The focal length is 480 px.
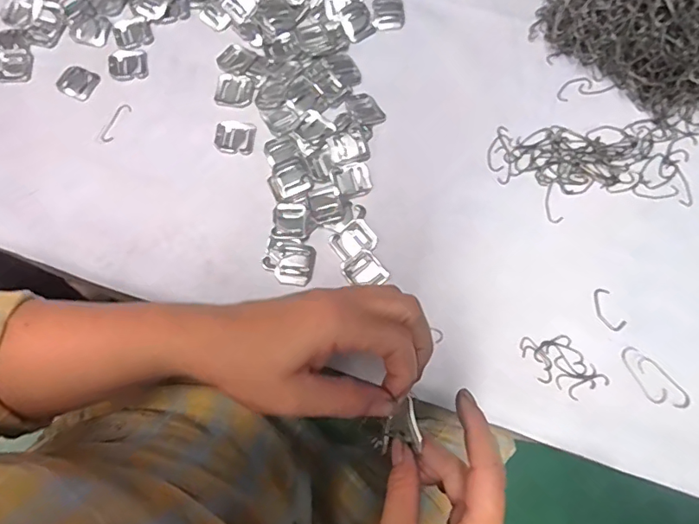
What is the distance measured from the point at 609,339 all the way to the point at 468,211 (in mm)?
155

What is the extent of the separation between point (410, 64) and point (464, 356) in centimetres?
28.3

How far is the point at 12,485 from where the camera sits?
0.198 meters

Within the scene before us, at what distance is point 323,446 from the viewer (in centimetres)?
50.3

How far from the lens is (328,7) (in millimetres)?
475

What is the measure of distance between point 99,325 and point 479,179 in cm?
32.6

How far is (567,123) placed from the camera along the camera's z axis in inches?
17.66

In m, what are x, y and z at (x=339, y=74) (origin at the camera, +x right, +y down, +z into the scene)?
(-0.010, -0.179, 0.462)

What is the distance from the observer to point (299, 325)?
24.4 cm

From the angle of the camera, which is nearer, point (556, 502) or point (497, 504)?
point (497, 504)

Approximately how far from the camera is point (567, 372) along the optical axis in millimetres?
385

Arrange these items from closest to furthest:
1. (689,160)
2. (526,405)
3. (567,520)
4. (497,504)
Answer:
1. (497,504)
2. (526,405)
3. (689,160)
4. (567,520)

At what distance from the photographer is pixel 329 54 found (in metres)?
0.466

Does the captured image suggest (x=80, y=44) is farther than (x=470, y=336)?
Yes

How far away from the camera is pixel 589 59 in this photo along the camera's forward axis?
0.458 metres

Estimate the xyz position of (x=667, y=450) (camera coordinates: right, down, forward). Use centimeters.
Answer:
(24.1, 14.3, 36.5)

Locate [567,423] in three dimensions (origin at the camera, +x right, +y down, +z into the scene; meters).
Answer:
(0.169, 0.125, 0.374)

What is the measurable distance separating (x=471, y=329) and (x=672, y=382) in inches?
6.36

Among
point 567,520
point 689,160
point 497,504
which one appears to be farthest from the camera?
point 567,520

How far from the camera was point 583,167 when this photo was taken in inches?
17.16

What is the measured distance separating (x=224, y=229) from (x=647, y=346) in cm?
36.2

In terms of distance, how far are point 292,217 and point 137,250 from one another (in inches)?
5.39
